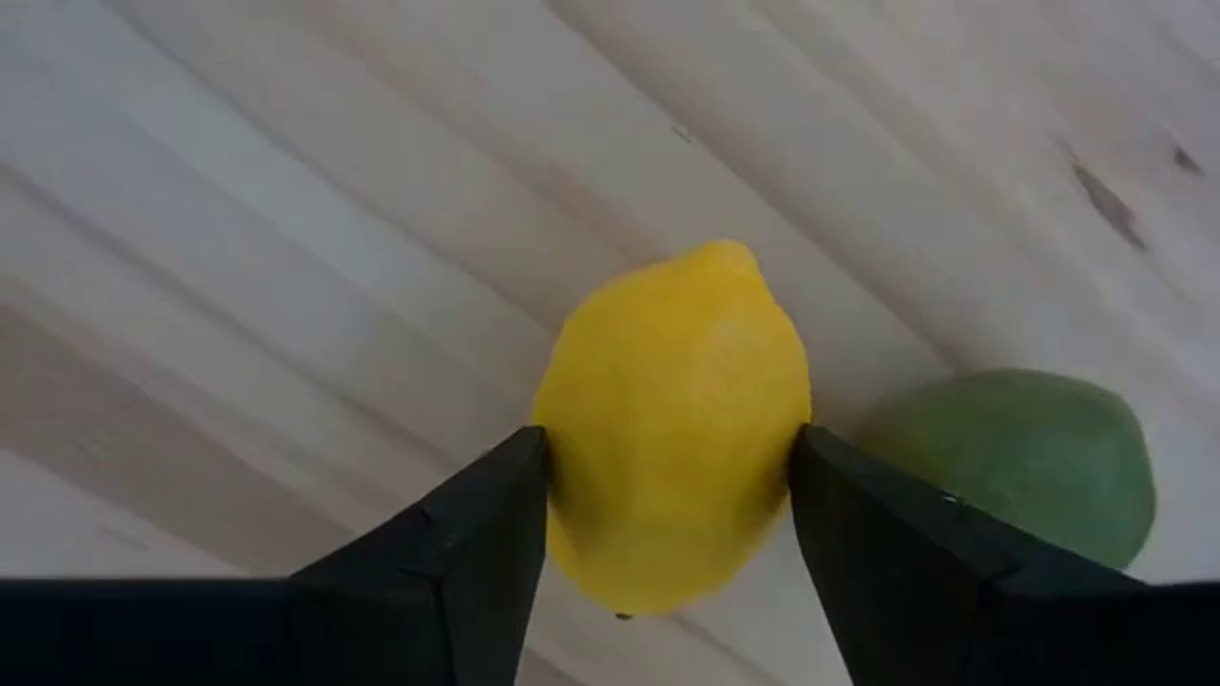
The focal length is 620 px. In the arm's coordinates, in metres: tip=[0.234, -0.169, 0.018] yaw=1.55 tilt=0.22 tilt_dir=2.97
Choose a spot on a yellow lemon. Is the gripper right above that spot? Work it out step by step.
Yellow lemon: pixel (670, 423)
Where the gripper would land: (679, 452)
Error right in the image ≈ -0.003 m
Error up in the image ≈ 0.009 m
Image right, in the arm's axes = (cos(yaw), sin(yaw)) = (cos(1.55), sin(1.55)) = (0.021, 1.000)
Image up, in the arm's axes = (-sin(yaw), cos(yaw)) = (-1.000, 0.021)
Move = error right * image right + error up * image up = -0.003 * (0.021, 1.000) + 0.009 * (-1.000, 0.021) = (-0.009, -0.003) m
Goal = tip + move = (0.234, -0.169) + (-0.009, -0.003) = (0.225, -0.172) m
Length of the move = sqrt((-0.009)^2 + (-0.003)^2) = 0.009 m
Lined up (within 0.02 m)? 0.009 < 0.02, so yes
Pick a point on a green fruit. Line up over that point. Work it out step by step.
Green fruit: pixel (1028, 460)
Where the gripper would land: (679, 452)
Error right in the image ≈ 0.057 m
Error up in the image ≈ 0.001 m
Image right, in the arm's axes = (cos(yaw), sin(yaw)) = (cos(1.55), sin(1.55)) = (0.021, 1.000)
Image up, in the arm's axes = (-sin(yaw), cos(yaw)) = (-1.000, 0.021)
Move = error right * image right + error up * image up = 0.057 * (0.021, 1.000) + 0.001 * (-1.000, 0.021) = (0.000, 0.057) m
Goal = tip + move = (0.234, -0.169) + (0.000, 0.057) = (0.234, -0.112) m
Length of the move = sqrt(0.000^2 + 0.057^2) = 0.057 m
Already lined up (within 0.02 m)? 0.057 >= 0.02, so no
